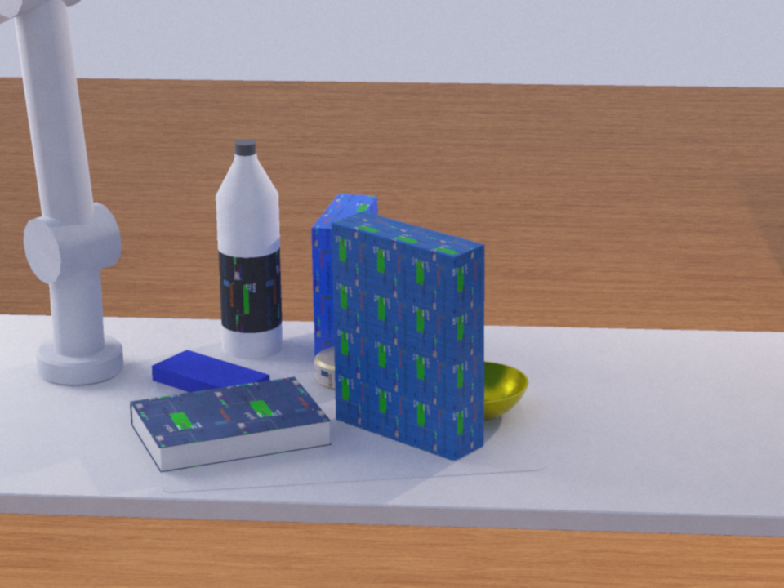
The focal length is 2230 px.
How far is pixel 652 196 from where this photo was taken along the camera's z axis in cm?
638.7

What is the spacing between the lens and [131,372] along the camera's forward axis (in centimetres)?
315.8

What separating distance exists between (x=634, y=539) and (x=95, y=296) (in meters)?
1.649

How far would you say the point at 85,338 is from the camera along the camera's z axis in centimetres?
311.7

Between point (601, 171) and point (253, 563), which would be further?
point (601, 171)

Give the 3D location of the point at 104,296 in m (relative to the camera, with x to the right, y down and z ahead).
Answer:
(-0.733, 0.007, 5.687)

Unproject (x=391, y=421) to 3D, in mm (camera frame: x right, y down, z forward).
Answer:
(-1, 167, 2926)

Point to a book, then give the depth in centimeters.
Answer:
(229,424), 290.2 centimeters

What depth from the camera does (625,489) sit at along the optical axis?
279.2cm

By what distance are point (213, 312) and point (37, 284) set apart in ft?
1.693

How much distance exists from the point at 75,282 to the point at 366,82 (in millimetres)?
4525

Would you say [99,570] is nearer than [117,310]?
Yes

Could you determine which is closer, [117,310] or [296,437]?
[296,437]

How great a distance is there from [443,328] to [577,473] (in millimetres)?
252

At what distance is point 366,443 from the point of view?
2927 mm

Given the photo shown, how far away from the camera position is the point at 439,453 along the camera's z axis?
113.52 inches

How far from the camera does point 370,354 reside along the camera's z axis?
2.916 meters

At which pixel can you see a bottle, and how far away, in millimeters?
[249, 258], 3145 millimeters

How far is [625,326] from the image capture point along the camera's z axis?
546.1 cm
